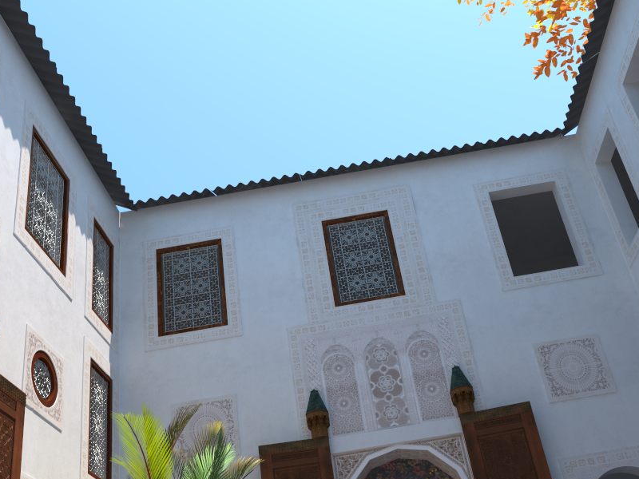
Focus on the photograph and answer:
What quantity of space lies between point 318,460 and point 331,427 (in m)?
0.33

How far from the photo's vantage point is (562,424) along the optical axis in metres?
5.45

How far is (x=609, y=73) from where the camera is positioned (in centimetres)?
617

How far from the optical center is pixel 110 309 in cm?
634

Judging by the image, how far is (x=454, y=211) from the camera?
6772mm

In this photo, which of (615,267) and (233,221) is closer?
(615,267)

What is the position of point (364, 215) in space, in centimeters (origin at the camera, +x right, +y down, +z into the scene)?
(44, -22, 687)

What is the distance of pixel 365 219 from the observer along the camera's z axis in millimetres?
6866

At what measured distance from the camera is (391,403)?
571 centimetres

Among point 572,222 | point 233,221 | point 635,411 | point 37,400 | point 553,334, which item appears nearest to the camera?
point 37,400

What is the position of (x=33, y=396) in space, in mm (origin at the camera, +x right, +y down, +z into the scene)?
(-1846, 1007, 4463)

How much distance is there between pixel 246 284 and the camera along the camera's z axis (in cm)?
657

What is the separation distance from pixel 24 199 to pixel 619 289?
15.9ft

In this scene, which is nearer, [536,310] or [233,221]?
[536,310]

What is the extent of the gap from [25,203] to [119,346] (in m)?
1.79

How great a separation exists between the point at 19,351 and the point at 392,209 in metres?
3.70

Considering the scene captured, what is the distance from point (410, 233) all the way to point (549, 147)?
1696 millimetres

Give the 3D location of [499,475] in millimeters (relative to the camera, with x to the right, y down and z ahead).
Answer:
(1395, 1812, 5182)

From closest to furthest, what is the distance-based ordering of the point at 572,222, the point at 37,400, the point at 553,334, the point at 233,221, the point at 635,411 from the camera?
the point at 37,400
the point at 635,411
the point at 553,334
the point at 572,222
the point at 233,221

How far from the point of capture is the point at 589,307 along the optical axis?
602 cm

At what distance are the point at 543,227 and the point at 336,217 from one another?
2945mm

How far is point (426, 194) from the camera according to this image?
22.7 ft
